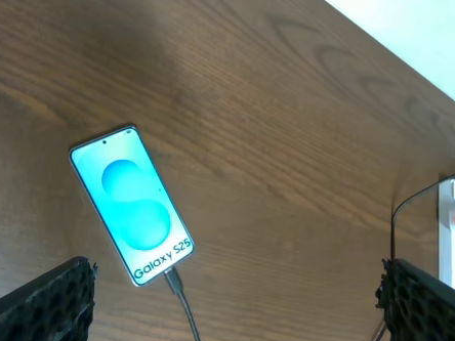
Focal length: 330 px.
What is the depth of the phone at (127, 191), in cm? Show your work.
Real size ~ 14.6 cm
Endpoints: (100, 136), (166, 269)
Size in the image = sqrt((166 - 100)**2 + (269 - 136)**2) = 148 px
Depth = focal length * real size / size in the image = 330 * 14.6 / 148 = 32.6 cm
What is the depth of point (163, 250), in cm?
33.3
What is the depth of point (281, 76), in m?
0.473
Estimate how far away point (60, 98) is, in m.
0.314
